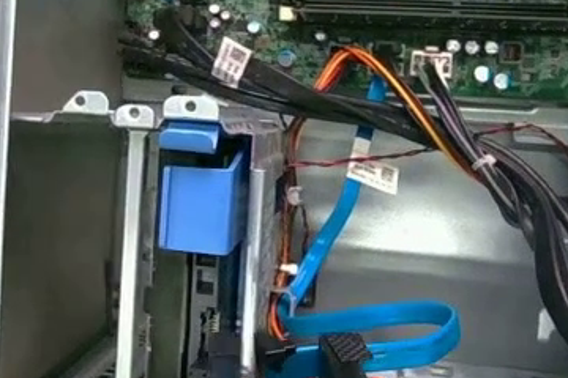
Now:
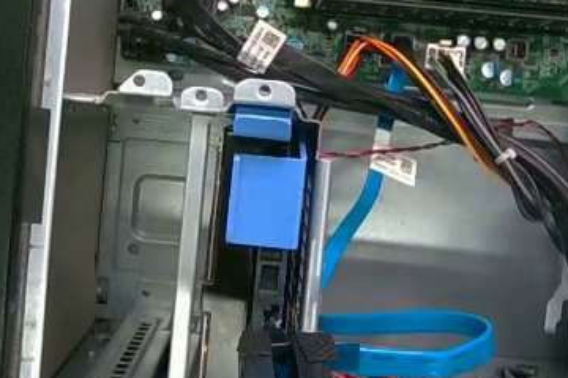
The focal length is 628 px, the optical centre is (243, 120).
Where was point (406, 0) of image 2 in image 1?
[393, 8]
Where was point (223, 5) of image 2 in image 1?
[215, 22]
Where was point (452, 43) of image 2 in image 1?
[438, 49]
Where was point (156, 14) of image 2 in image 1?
[154, 34]
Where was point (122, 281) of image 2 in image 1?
hidden
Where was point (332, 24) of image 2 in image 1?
[320, 35]
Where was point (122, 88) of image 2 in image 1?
[66, 108]
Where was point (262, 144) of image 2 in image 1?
[192, 156]
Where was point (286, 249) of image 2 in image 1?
[217, 255]
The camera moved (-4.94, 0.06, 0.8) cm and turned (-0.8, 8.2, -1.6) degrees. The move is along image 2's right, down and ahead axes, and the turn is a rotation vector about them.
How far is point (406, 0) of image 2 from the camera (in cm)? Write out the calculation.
Same point in image 1: (393, 8)
Lens distortion: small
Corrected for the turn = (393, 8) rotated by (0.8, -8.2, 1.6) degrees = (304, 5)
Parallax in x = 304 − 406 = -102 px
Pixels from centre = 304 − 243 = 61 px
Depth = (focal length × move right − pixels from centre × move ahead) / parallax = (628 × (-4.94) − 61 × 0.8) / (-102) = (-3102.32 − 48.8) / (-102) = -3151.12 / (-102) = 30.9 cm
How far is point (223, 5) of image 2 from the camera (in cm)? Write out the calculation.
Same point in image 1: (215, 22)
Lens distortion: small
Corrected for the turn = (215, 22) rotated by (0.8, -8.2, 1.6) degrees = (127, 9)
Parallax in x = 127 − 223 = -96 px
Pixels from centre = 127 − 243 = -116 px
Depth = (focal length × move right − pixels from centre × move ahead) / parallax = (628 × (-4.94) − (-116) × 0.8) / (-96) = (-3102.32 − (-92.8)) / (-96) = -3009.52 / (-96) = 31.3 cm
